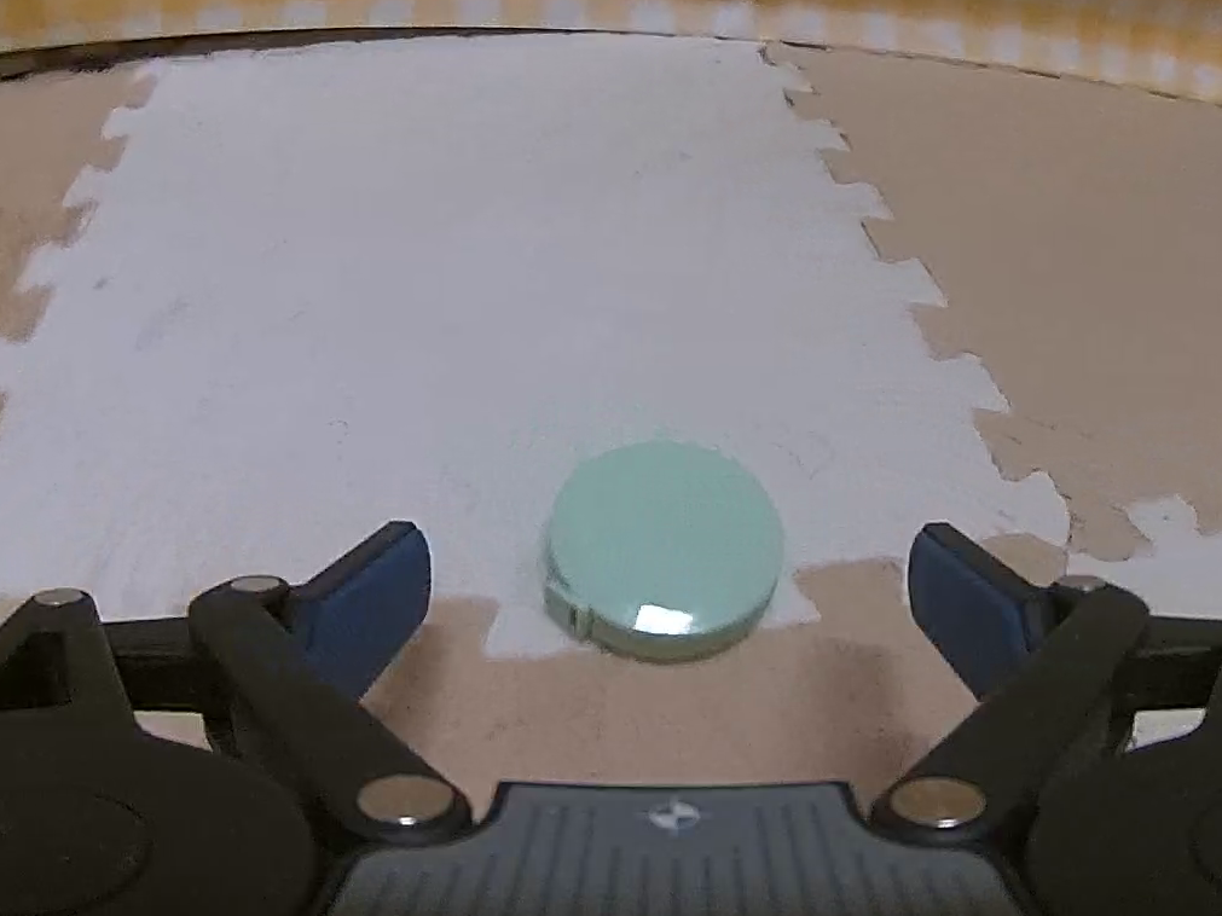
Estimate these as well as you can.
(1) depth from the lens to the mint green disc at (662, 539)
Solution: The camera is 18.8 centimeters from the mint green disc at (662, 539).
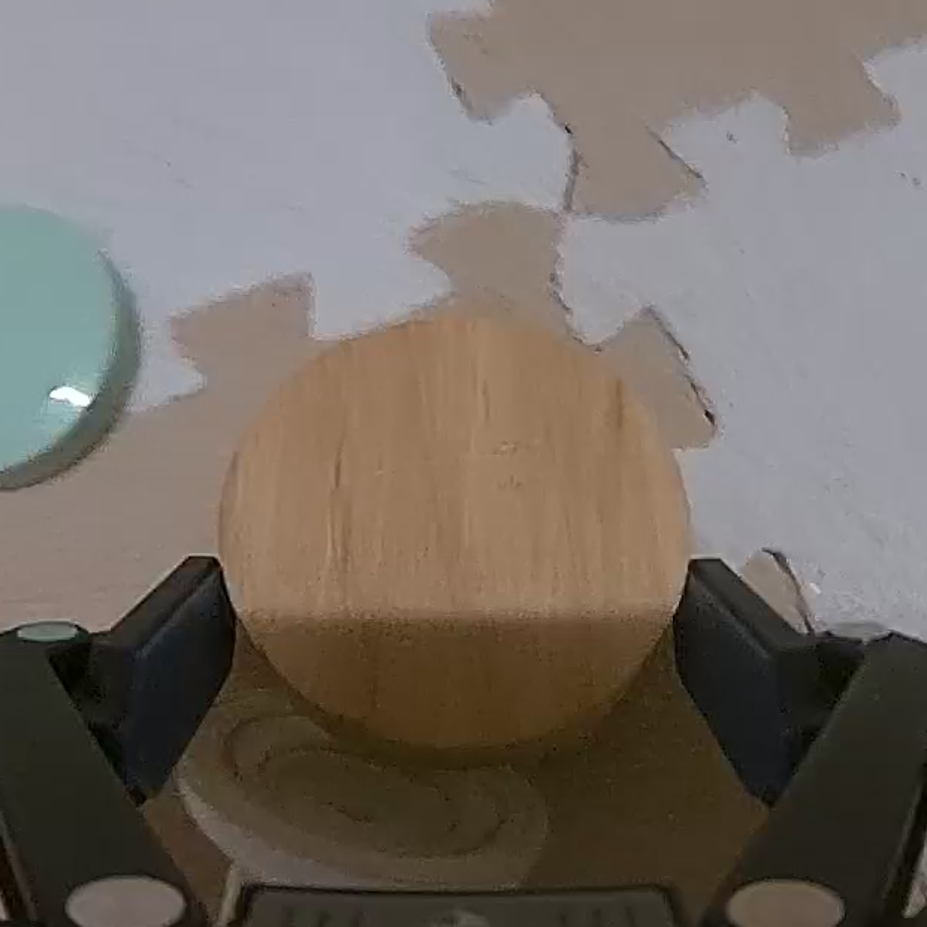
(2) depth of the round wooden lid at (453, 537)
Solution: The camera is 13.6 centimeters from the round wooden lid at (453, 537).
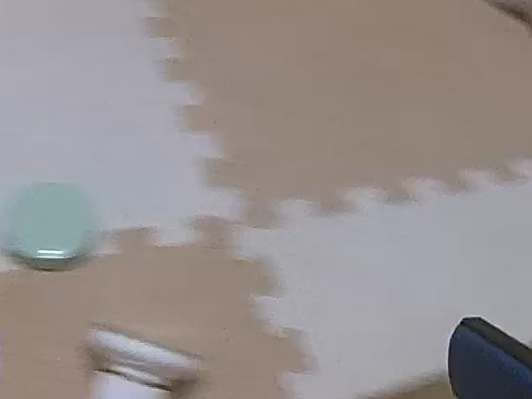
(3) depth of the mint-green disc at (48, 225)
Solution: The camera is 35.5 centimeters from the mint-green disc at (48, 225).
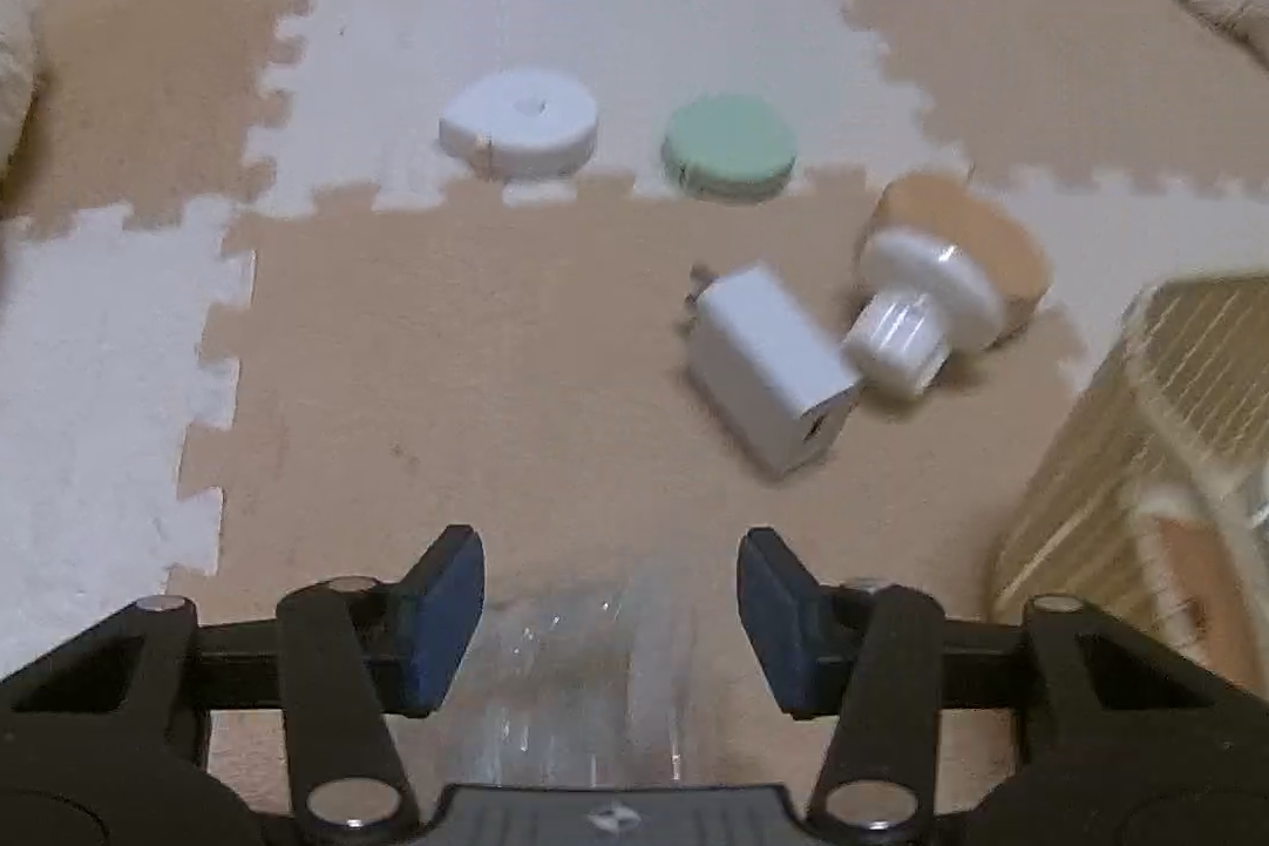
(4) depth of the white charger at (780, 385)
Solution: The camera is 22.3 centimeters from the white charger at (780, 385).
